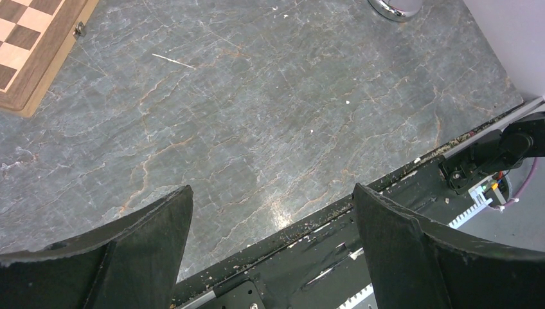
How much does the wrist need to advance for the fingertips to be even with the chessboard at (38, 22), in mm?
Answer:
302 mm.
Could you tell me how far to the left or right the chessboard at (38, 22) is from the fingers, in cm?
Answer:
32.3 cm to the left.
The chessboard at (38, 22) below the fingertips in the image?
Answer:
No.
